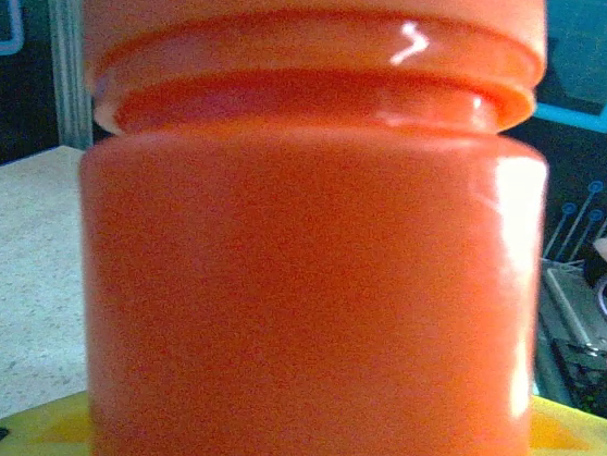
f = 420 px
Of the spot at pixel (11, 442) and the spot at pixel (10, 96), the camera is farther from the spot at pixel (10, 96).
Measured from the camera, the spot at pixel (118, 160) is 48 millimetres away.
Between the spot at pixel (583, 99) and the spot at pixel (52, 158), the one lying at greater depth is the spot at pixel (52, 158).
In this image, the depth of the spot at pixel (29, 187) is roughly 549 millimetres.
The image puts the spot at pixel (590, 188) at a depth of 592 millimetres.
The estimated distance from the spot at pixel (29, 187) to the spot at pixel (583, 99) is 734 millimetres.
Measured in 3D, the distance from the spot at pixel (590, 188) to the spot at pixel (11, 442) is 699 millimetres.
